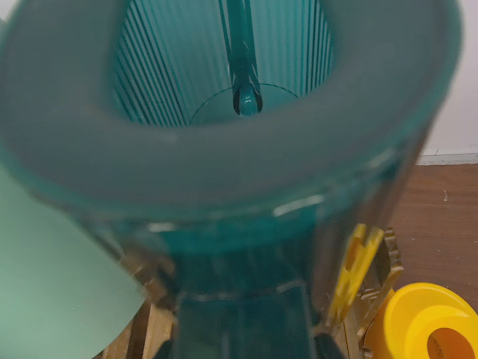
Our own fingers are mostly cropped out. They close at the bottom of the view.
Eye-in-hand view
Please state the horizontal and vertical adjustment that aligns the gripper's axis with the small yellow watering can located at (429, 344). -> 0.185 meters to the right; 0.201 meters down
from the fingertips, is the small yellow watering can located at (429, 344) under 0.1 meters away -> No
